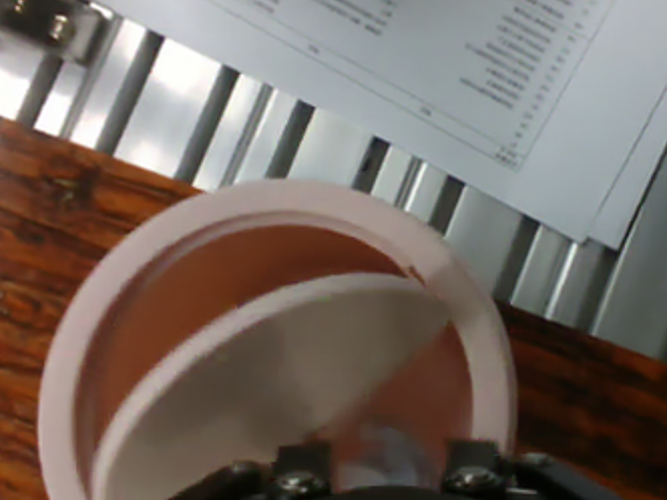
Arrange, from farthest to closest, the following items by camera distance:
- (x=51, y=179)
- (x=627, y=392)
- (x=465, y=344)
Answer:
(x=51, y=179), (x=627, y=392), (x=465, y=344)

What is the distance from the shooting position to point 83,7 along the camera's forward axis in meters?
0.424

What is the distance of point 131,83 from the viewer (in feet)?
1.413

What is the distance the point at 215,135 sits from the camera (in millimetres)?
426

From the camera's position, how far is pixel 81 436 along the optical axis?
263mm

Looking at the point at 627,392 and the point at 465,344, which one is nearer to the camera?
the point at 465,344

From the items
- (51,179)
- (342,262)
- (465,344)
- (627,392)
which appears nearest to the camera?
(465,344)

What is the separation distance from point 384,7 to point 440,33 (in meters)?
0.029

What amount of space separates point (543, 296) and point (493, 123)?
0.273 ft

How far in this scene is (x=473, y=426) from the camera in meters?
0.263

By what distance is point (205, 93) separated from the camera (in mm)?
427

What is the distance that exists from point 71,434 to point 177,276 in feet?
0.169

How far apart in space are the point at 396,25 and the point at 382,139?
55 millimetres

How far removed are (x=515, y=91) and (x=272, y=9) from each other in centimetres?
12.1

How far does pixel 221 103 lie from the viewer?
1.400 feet

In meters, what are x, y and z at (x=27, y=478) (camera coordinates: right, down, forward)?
(-0.135, 0.101, 0.421)

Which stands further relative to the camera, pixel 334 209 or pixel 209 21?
pixel 209 21

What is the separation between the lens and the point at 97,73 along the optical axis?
43.2 cm

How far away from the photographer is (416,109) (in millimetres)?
418

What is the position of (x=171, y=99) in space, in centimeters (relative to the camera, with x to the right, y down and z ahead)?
(-7.5, -7.1, 42.8)

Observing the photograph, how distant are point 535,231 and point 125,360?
21.2 centimetres

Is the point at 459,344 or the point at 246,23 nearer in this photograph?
the point at 459,344

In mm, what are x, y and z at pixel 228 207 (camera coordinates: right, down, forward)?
(-30, -12, 261)
